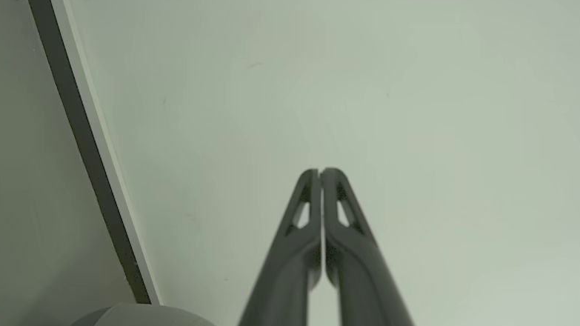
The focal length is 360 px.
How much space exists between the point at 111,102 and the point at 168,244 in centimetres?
36.0

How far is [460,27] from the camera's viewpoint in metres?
0.560

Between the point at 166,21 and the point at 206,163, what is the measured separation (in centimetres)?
27.9

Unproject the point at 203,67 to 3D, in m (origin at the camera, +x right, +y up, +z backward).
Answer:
(-0.151, 0.168, -0.640)

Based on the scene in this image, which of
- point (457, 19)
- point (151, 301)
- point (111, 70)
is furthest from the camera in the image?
point (151, 301)

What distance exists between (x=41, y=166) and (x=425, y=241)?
779 mm

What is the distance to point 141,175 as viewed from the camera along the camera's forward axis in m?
0.779

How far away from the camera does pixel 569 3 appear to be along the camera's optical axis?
1.702 feet

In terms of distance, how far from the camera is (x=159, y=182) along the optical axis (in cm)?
78.3

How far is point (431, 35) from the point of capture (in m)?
0.571

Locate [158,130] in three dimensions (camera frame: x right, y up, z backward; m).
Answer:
(-0.255, 0.065, -0.716)

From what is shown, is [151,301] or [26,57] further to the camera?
[151,301]

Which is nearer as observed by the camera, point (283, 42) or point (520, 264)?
point (283, 42)

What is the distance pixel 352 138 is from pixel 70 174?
1.836 ft

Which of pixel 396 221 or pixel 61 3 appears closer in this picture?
pixel 61 3

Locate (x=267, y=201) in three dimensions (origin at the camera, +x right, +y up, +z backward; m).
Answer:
(-0.046, -0.083, -0.782)

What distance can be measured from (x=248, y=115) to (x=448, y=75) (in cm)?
36.5

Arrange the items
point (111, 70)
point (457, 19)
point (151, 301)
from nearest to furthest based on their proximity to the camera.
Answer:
point (457, 19) → point (111, 70) → point (151, 301)

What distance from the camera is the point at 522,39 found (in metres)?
0.558

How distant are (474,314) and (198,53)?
90.7 cm

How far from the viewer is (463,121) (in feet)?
2.112

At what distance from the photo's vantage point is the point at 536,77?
0.586 meters

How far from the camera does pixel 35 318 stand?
0.655m
